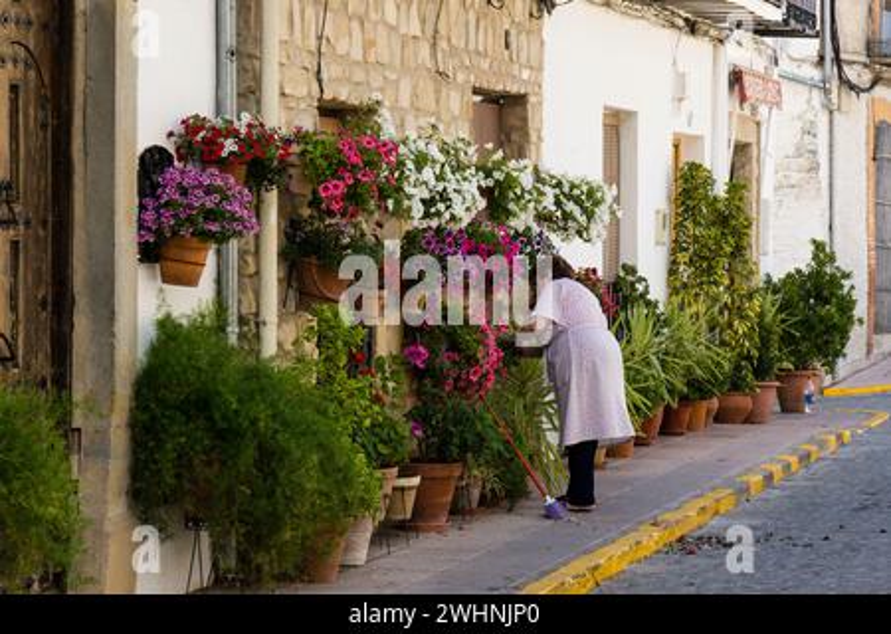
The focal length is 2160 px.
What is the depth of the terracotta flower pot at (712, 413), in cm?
1973.4
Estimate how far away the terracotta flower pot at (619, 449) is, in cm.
1703.1
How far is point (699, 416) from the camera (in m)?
19.33
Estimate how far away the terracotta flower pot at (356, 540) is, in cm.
1117.2
